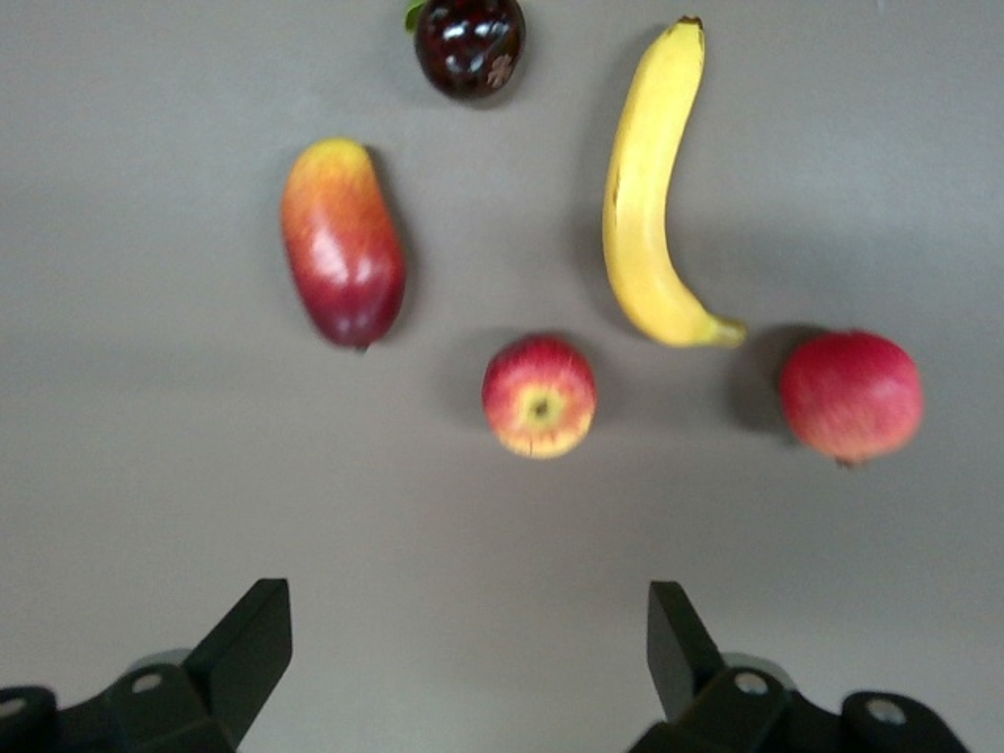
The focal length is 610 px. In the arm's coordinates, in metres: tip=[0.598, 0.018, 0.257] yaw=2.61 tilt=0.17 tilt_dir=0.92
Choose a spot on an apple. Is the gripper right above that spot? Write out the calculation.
Apple: pixel (538, 396)
Going straight down, the gripper lands at: (496, 403)
Gap right in the image ≈ 0.025 m
Gap up in the image ≈ 0.005 m
Image right, in the arm's axes = (cos(yaw), sin(yaw)) = (cos(2.61), sin(2.61)) = (-0.862, 0.507)
Image up, in the arm's axes = (-sin(yaw), cos(yaw)) = (-0.507, -0.862)
Move = gap right * image right + gap up * image up = 0.025 * (-0.862, 0.507) + 0.005 * (-0.507, -0.862) = (-0.024, 0.008) m
Goal = tip + move = (0.598, 0.018) + (-0.024, 0.008) = (0.574, 0.026) m
Length of the move = sqrt((-0.024)^2 + 0.008^2) = 0.025 m
Lined up (within 0.02 m)? 0.025 >= 0.02, so no
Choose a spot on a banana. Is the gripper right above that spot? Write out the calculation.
Banana: pixel (650, 196)
Going straight down, the gripper lands at: (496, 403)
Gap right in the image ≈ 0.089 m
Gap up in the image ≈ 0.116 m
Image right, in the arm's axes = (cos(yaw), sin(yaw)) = (cos(2.61), sin(2.61)) = (-0.862, 0.507)
Image up, in the arm's axes = (-sin(yaw), cos(yaw)) = (-0.507, -0.862)
Move = gap right * image right + gap up * image up = 0.089 * (-0.862, 0.507) + 0.116 * (-0.507, -0.862) = (-0.136, -0.055) m
Goal = tip + move = (0.598, 0.018) + (-0.136, -0.055) = (0.462, -0.037) m
Length of the move = sqrt((-0.136)^2 + (-0.055)^2) = 0.147 m
Lined up (within 0.02 m)? 0.147 >= 0.02, so no
